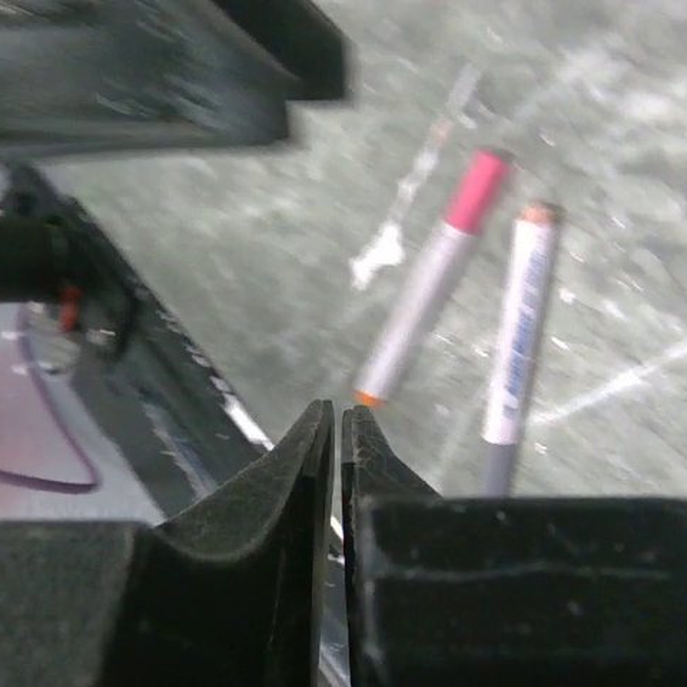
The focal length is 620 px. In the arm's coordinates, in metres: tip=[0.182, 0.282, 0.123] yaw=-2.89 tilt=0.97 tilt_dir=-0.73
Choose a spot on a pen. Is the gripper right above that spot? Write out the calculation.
Pen: pixel (536, 232)
Where the gripper would land: (544, 362)
Offset right in the image: about -0.001 m
Offset up in the image: about 0.050 m
Image right, in the arm's axes = (cos(yaw), sin(yaw)) = (cos(-2.89), sin(-2.89)) = (-0.969, -0.249)
Image up, in the arm's axes = (-sin(yaw), cos(yaw)) = (0.249, -0.969)
Move = offset right * image right + offset up * image up = -0.001 * (-0.969, -0.249) + 0.050 * (0.249, -0.969) = (0.013, -0.048) m
Target = tip + move = (0.182, 0.282) + (0.013, -0.048) = (0.195, 0.234) m
Length of the move = sqrt(0.013^2 + (-0.048)^2) = 0.050 m
Lined up (within 0.02 m)? 0.050 >= 0.02, so no
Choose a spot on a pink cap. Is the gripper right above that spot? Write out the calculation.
Pink cap: pixel (484, 178)
Where the gripper would land: (544, 362)
Offset right in the image: about -0.027 m
Offset up in the image: about 0.073 m
Image right, in the arm's axes = (cos(yaw), sin(yaw)) = (cos(-2.89), sin(-2.89)) = (-0.969, -0.249)
Image up, in the arm's axes = (-sin(yaw), cos(yaw)) = (0.249, -0.969)
Move = offset right * image right + offset up * image up = -0.027 * (-0.969, -0.249) + 0.073 * (0.249, -0.969) = (0.044, -0.064) m
Target = tip + move = (0.182, 0.282) + (0.044, -0.064) = (0.226, 0.218) m
Length of the move = sqrt(0.044^2 + (-0.064)^2) = 0.078 m
Lined up (within 0.02 m)? 0.078 >= 0.02, so no
